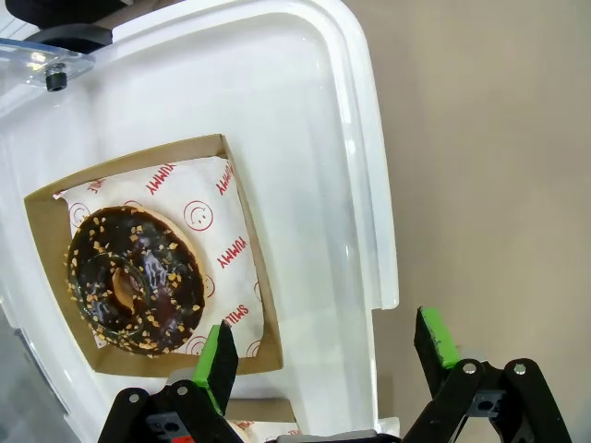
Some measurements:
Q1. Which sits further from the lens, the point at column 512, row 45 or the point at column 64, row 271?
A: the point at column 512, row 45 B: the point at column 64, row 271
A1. B

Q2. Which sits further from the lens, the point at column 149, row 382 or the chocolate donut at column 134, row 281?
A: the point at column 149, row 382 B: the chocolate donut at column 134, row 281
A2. A

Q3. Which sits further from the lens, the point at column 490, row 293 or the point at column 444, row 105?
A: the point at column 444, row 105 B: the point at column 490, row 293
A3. B

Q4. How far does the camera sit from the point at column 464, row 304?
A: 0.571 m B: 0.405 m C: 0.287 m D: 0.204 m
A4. D

